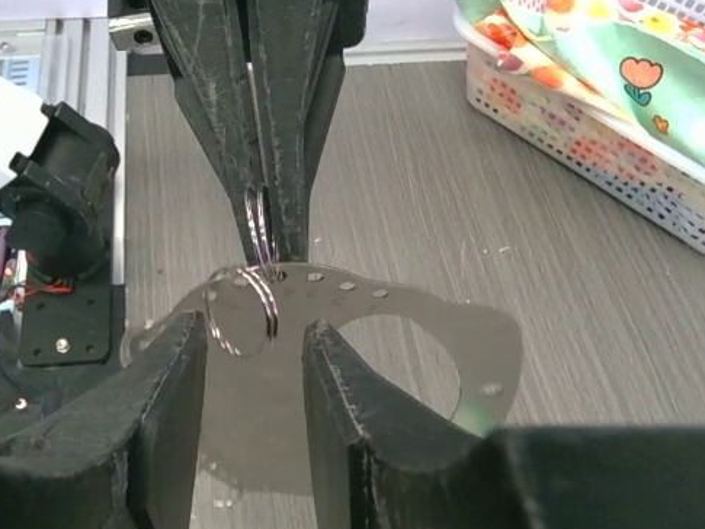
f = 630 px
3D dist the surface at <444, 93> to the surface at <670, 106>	9 in
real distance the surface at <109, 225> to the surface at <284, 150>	17 in
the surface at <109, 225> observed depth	21 in
